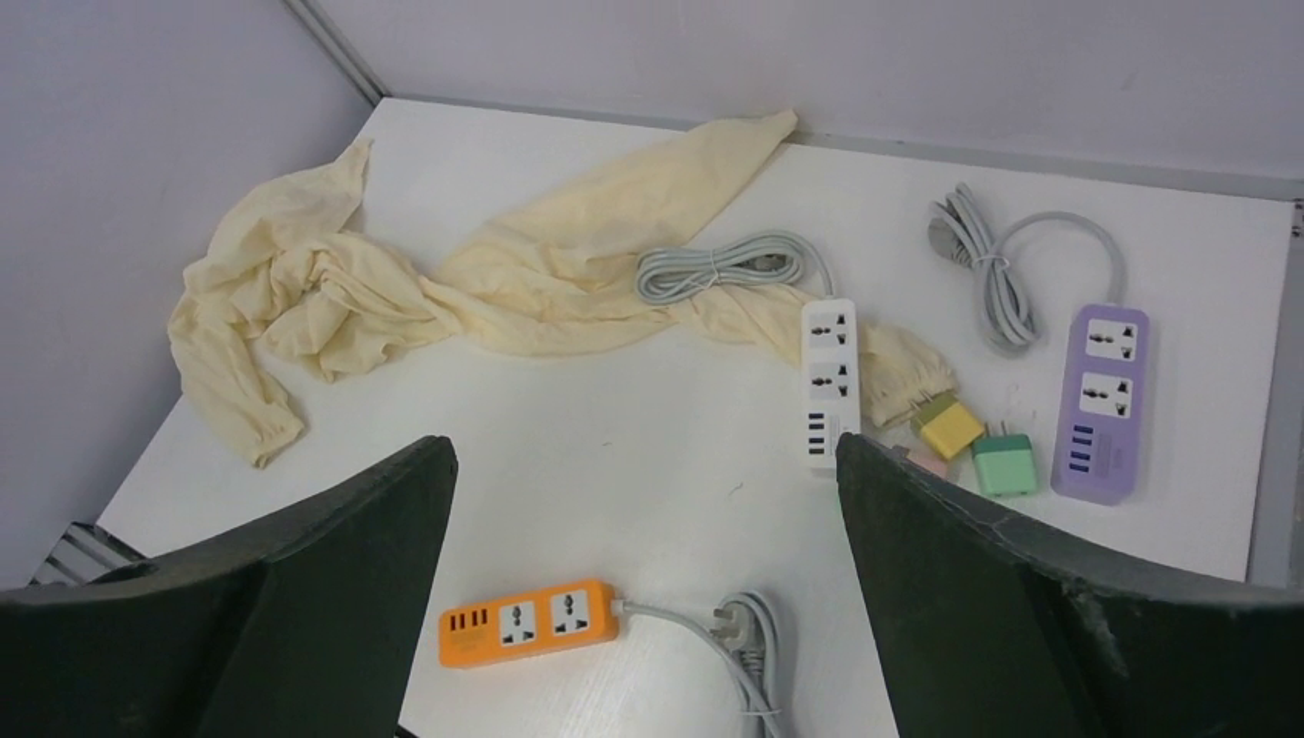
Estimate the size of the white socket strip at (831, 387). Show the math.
Actual size: about 15.4 cm
Endpoints: (831, 300), (831, 468)
Size in the image = 468 - 300 = 168 px
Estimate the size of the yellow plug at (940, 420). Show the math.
Actual size: about 4.5 cm
Endpoints: (925, 405), (966, 446)
Size in the image = sqrt((966 - 925)^2 + (446 - 405)^2) = 58 px
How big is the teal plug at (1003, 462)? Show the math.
Actual size: about 4.7 cm
Endpoints: (1001, 435), (1007, 495)
Size in the image = sqrt((1007 - 1001)^2 + (495 - 435)^2) = 60 px
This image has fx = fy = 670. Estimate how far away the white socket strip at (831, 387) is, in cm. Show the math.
Depth = focal length * actual size / size in the image = 670 * 15.4 / 168 = 61.4 cm
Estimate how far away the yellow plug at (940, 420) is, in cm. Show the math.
Depth = focal length * actual size / size in the image = 670 * 4.5 / 58 = 52.0 cm
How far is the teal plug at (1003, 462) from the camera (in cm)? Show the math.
Depth = focal length * actual size / size in the image = 670 * 4.7 / 60 = 52.5 cm
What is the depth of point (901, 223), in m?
0.661
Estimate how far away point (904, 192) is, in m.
0.675
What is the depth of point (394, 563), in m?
0.115
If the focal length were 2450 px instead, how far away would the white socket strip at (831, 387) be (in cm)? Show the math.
Depth = focal length * actual size / size in the image = 2450 * 15.4 / 168 = 224.6 cm
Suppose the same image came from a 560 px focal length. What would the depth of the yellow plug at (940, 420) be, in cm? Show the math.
Depth = focal length * actual size / size in the image = 560 * 4.5 / 58 = 43.4 cm
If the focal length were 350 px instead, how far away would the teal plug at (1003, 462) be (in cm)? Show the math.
Depth = focal length * actual size / size in the image = 350 * 4.7 / 60 = 27.4 cm
